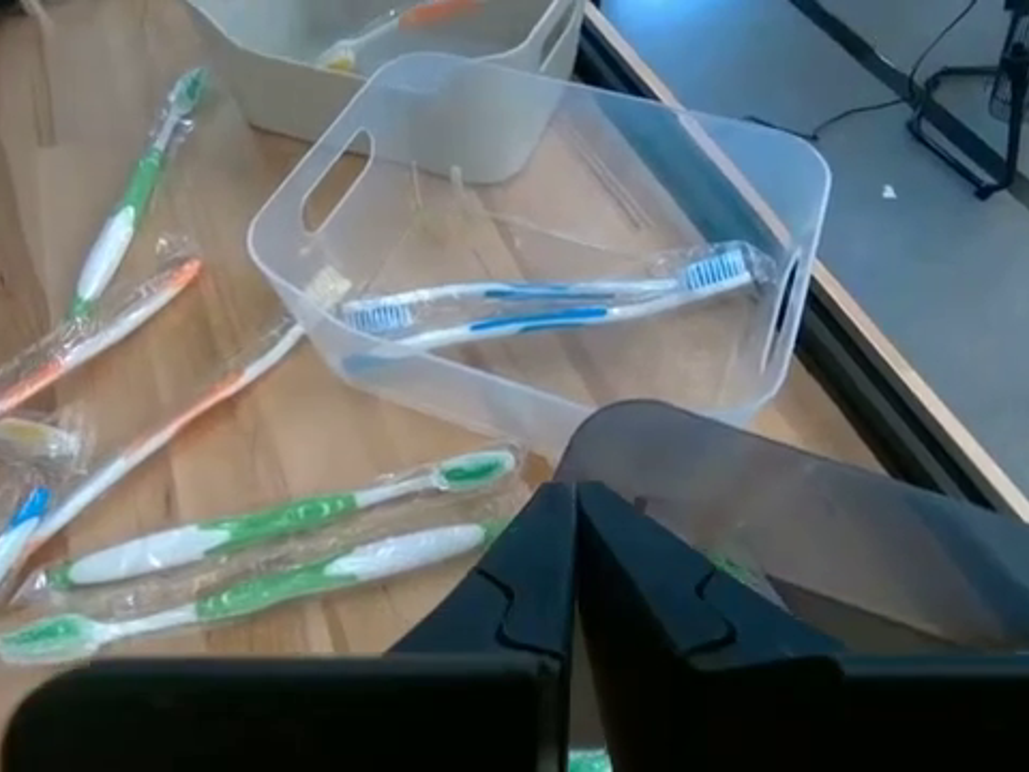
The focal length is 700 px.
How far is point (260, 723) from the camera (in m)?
0.035
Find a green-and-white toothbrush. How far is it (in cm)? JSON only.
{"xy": [166, 550], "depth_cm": 26.6}
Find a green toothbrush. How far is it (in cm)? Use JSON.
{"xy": [118, 232], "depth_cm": 35.8}
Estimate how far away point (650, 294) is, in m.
0.311
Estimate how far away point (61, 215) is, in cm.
37.1
